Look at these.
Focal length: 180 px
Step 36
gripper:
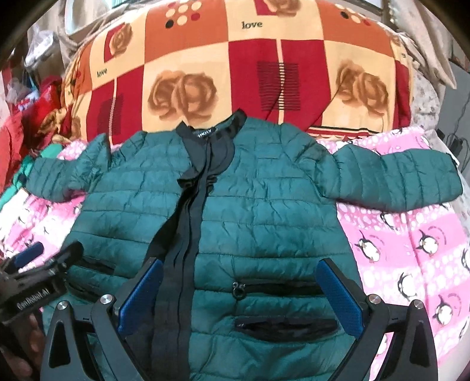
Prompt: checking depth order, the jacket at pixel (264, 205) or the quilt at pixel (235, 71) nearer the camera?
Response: jacket

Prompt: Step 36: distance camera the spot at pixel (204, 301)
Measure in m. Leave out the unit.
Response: 0.161

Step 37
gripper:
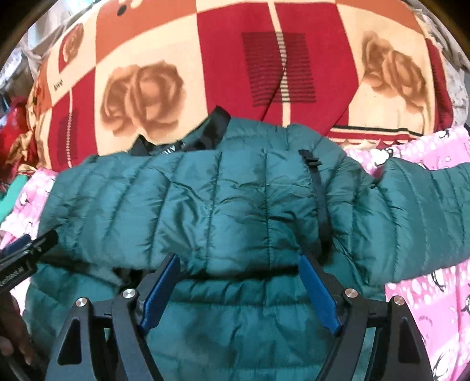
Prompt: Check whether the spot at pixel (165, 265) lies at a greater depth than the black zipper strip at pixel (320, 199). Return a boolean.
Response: False

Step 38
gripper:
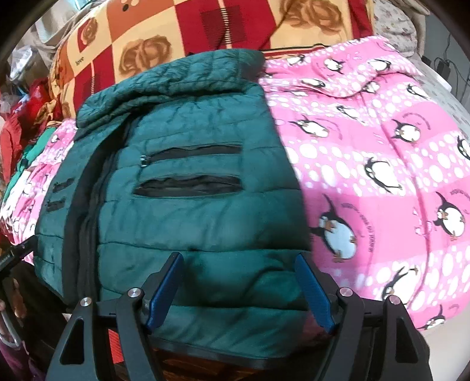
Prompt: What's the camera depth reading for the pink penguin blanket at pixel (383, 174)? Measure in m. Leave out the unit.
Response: 0.171

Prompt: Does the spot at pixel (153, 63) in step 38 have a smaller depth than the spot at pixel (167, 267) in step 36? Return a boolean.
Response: False

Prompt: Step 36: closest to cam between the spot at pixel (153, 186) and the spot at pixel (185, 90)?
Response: spot at pixel (153, 186)

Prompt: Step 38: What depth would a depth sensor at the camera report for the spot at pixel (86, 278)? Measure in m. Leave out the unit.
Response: 0.135

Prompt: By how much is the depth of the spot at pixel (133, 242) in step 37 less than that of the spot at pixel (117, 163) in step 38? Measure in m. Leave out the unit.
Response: 0.072

